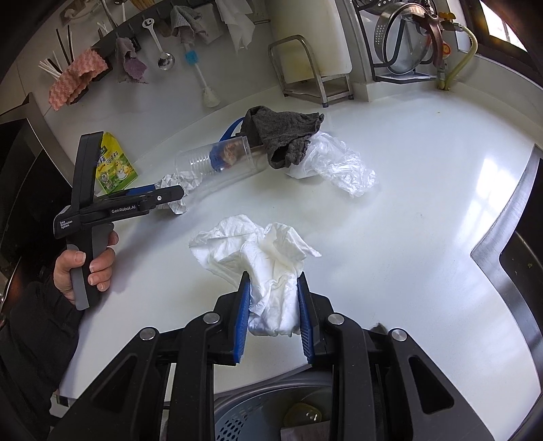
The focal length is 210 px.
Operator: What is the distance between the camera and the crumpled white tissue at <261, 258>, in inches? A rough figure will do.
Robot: I'd say 5 in.
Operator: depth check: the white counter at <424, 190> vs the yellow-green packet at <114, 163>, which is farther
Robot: The yellow-green packet is further.
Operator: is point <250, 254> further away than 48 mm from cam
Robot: yes
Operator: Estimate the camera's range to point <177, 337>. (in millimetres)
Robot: Looks like 68 mm.
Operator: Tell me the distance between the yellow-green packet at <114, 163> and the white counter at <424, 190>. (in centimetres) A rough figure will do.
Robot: Somewhere around 69 cm.
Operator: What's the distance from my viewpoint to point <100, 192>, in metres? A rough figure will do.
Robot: Looks like 0.49 m.
